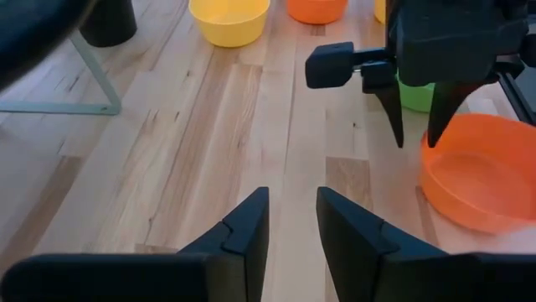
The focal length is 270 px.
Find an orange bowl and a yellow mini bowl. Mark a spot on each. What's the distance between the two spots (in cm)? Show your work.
Orange bowl: at (479, 164), depth ~ 28.2 cm
Yellow mini bowl: at (213, 13), depth ~ 43.2 cm
Gap in the image plane ~ 39.0 cm
Depth gap = 43.2 - 28.2 = 15.0 cm
Total distance = sqrt(gap in the image plane**2 + depth gap**2) = sqrt(39.0**2 + 15.0**2) = 41.8 cm
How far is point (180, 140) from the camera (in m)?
0.312
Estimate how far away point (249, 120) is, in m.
0.328
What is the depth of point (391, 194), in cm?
27.0
